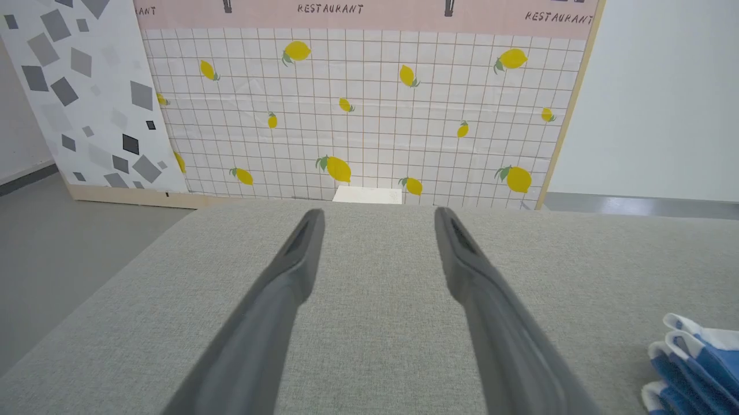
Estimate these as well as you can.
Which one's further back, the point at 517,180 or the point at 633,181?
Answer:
the point at 633,181
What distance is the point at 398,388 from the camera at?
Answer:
about 7.7in
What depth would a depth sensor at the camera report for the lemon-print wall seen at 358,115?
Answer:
about 33.5in
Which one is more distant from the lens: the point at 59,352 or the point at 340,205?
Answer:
the point at 340,205
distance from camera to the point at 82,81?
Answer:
about 34.0in
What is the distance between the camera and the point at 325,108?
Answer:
about 33.4in
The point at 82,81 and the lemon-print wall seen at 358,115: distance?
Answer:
about 35.3in
